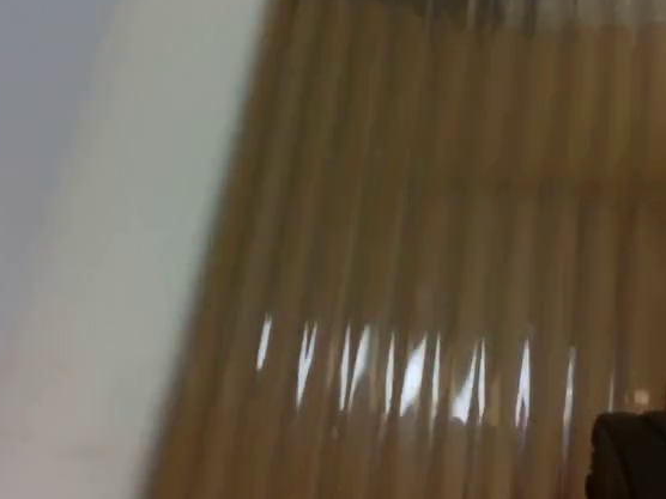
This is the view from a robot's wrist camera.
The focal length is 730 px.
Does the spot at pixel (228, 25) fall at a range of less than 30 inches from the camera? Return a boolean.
true
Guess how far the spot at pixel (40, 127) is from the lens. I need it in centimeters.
34.8 centimeters
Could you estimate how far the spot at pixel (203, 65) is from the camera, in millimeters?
340 millimeters
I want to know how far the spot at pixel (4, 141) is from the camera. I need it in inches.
13.7 inches
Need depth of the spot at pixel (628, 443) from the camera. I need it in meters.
0.104 meters
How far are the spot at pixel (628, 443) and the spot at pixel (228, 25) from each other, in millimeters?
287 millimeters
